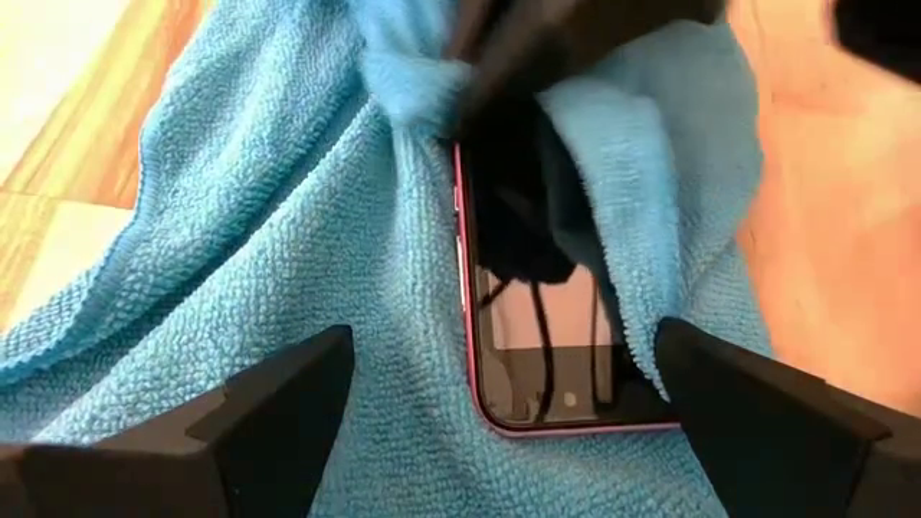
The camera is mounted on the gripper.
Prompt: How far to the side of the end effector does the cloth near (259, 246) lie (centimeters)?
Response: 6.1 cm to the left

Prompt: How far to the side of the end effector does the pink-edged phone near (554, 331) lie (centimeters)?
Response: 1.2 cm to the right

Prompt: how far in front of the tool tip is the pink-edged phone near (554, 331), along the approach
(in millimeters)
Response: 6 mm

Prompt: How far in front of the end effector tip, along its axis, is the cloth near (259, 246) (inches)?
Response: 0.6 in

